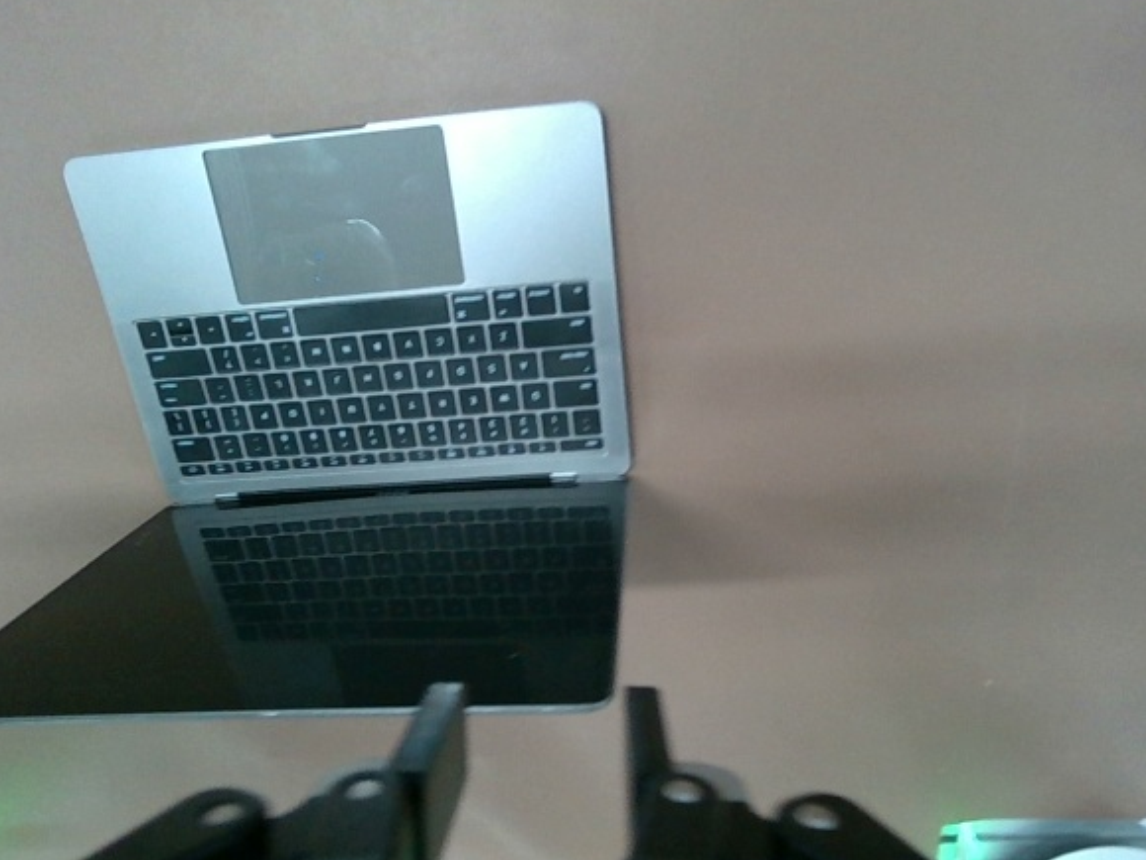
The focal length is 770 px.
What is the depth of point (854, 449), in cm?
46.1
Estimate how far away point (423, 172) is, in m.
0.414
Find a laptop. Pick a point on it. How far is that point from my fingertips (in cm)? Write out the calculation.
Where the fingertips would meet: at (547, 730), depth ≈ 16.4 cm
Laptop: at (376, 305), depth ≈ 44.3 cm
Ahead = object depth − fingertip depth = 44.3 − 16.4 = 27.9 cm
Right of the fingertips ≈ -11.8 cm
Down from the fingertips ≈ -14.5 cm
Total distance = √(ahead² + right² + down²) = √(27.9² + (-11.8)² + (-14.5)²) = 33.6 cm
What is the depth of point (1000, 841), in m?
0.559
